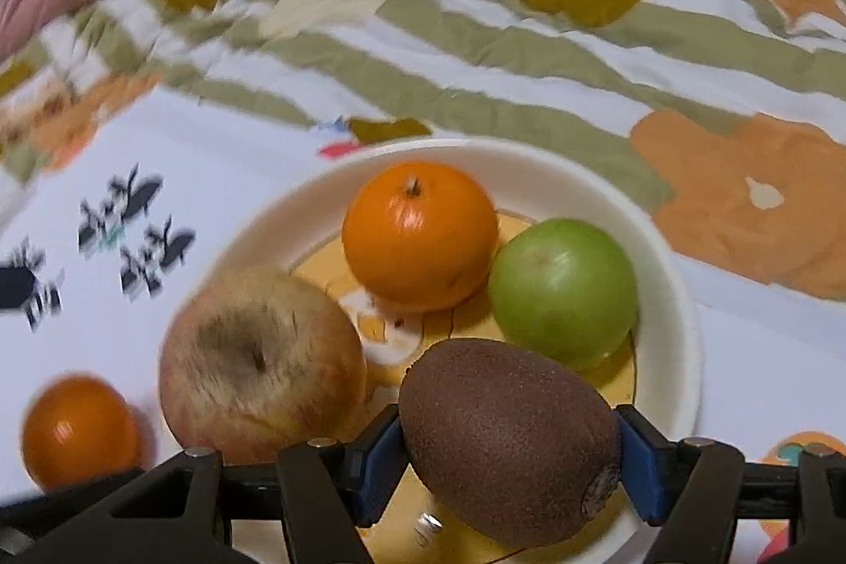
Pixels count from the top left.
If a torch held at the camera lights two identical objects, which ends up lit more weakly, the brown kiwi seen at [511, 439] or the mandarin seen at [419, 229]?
The mandarin
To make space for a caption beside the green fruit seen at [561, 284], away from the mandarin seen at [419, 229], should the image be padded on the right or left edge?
Right
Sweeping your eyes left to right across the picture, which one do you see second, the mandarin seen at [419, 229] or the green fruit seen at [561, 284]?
The green fruit
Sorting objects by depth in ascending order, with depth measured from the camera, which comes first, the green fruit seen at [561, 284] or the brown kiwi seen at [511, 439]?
The brown kiwi
